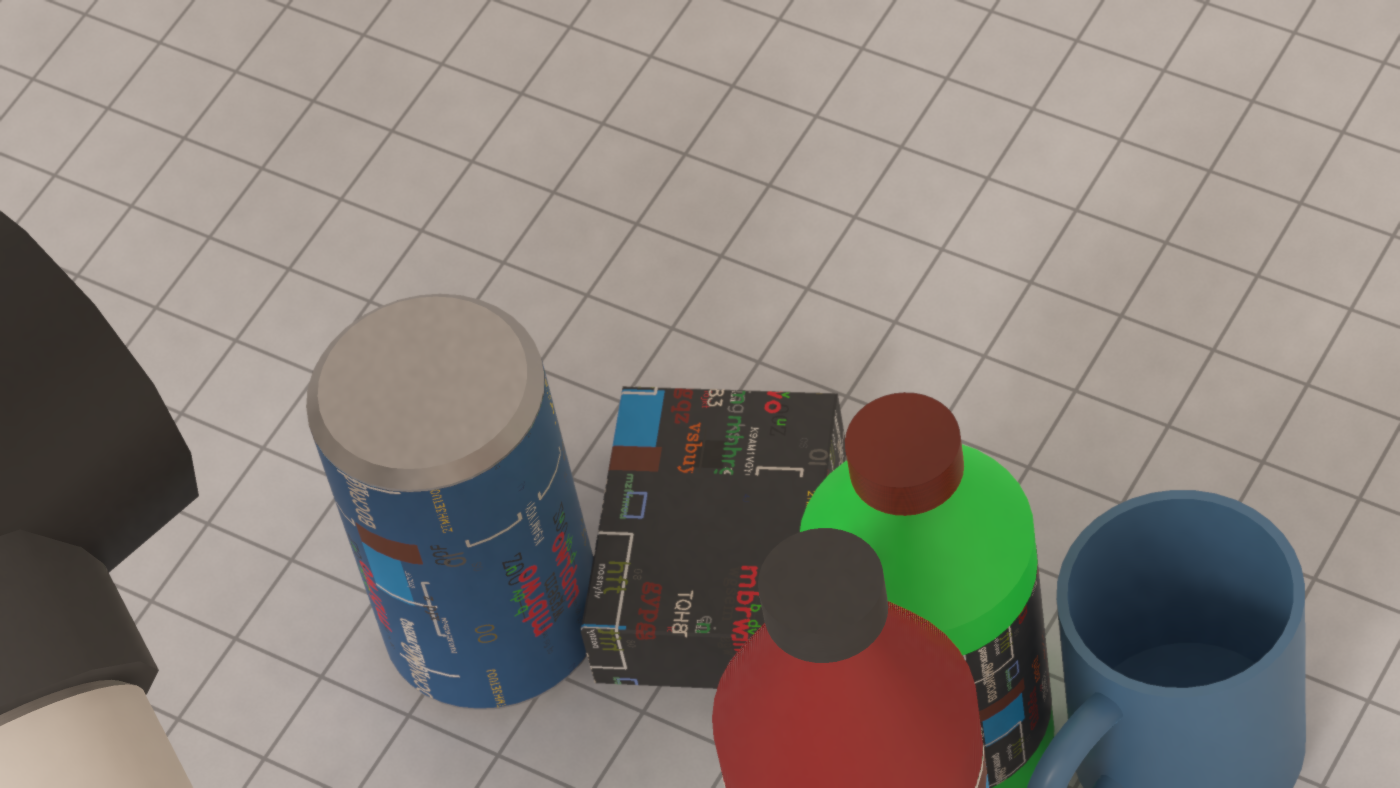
pixel (x=718, y=662) depth from viewpoint (centimetres):
117.3
closer: pixel (x=782, y=5) or pixel (x=442, y=323):
pixel (x=442, y=323)
distance from camera to pixel (x=1115, y=603) (centimetres):
114.4
the box at (x=698, y=524) depth from viewpoint (centimetres):
118.4
